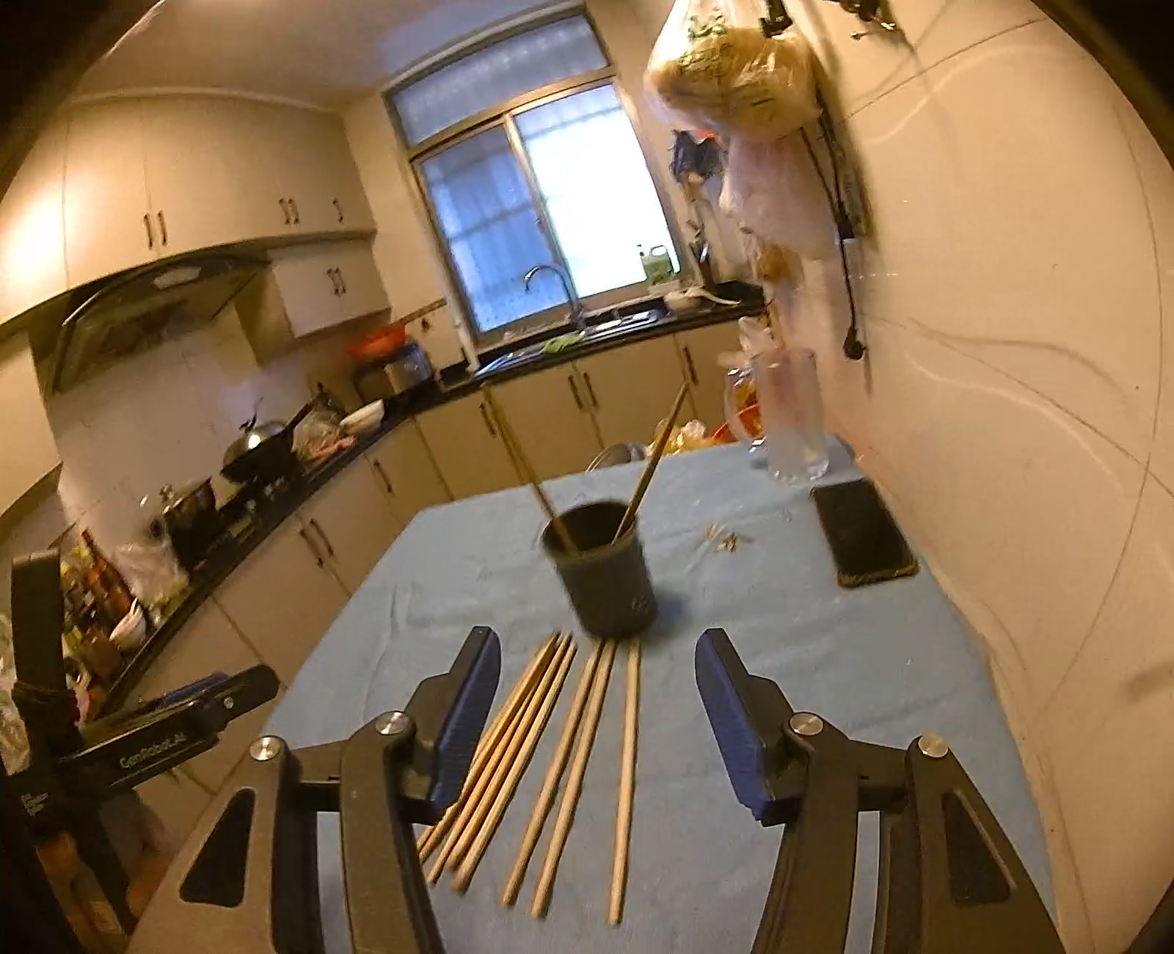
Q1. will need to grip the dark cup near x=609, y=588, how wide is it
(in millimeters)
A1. 69 millimeters

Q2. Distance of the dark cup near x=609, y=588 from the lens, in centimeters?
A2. 35.6 centimeters

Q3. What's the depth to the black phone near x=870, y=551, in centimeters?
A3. 36.0 centimeters

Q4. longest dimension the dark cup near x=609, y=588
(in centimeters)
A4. 12.2 centimeters

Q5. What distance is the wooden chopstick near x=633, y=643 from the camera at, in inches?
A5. 14.7 inches

